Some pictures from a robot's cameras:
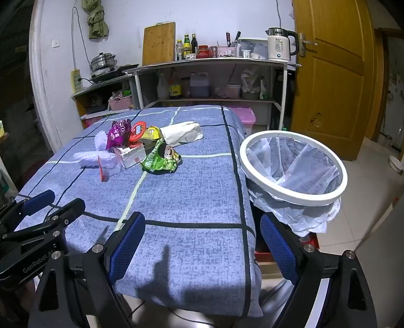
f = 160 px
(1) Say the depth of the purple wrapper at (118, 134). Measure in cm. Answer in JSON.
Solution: {"answer_cm": 30.0}
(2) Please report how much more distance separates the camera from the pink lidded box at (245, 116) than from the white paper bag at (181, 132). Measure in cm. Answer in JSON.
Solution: {"answer_cm": 71.2}
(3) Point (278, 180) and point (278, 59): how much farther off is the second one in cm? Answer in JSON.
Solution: {"answer_cm": 32.4}
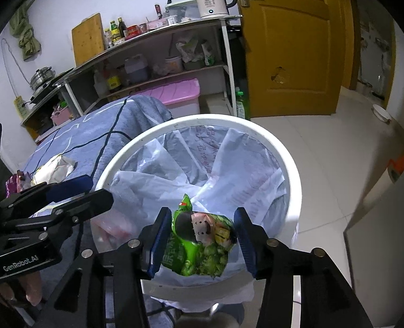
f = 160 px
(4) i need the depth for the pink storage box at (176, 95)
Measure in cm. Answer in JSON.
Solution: {"answer_cm": 85.8}
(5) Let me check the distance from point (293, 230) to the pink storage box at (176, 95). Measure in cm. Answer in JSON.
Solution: {"answer_cm": 89.6}
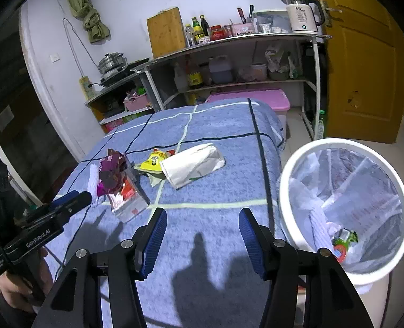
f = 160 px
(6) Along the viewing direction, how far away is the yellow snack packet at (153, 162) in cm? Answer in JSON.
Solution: {"answer_cm": 27.9}
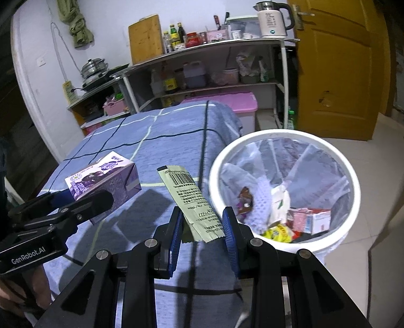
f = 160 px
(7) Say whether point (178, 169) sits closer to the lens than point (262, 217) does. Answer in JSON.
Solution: {"answer": true}
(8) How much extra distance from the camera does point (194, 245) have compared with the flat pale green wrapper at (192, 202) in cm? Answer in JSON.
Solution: {"answer_cm": 4.9}
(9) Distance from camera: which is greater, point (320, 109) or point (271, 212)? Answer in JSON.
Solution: {"answer": "point (320, 109)"}
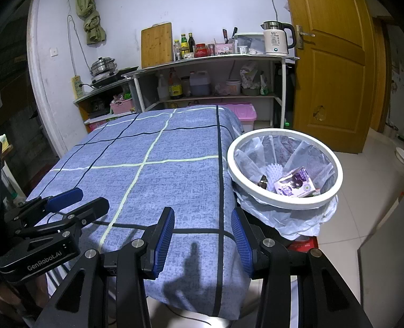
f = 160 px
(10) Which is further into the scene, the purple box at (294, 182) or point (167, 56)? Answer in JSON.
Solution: {"answer": "point (167, 56)"}
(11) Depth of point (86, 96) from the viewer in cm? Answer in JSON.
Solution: {"answer_cm": 110.4}
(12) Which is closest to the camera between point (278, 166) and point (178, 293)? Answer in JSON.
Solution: {"answer": "point (178, 293)"}
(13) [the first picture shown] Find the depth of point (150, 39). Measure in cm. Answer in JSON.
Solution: {"answer_cm": 113.3}
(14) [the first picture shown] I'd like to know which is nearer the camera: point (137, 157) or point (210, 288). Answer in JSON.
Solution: {"answer": "point (210, 288)"}
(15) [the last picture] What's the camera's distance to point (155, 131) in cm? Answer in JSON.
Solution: {"answer_cm": 46.1}
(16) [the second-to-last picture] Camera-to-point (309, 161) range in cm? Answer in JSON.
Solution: {"answer_cm": 28.2}
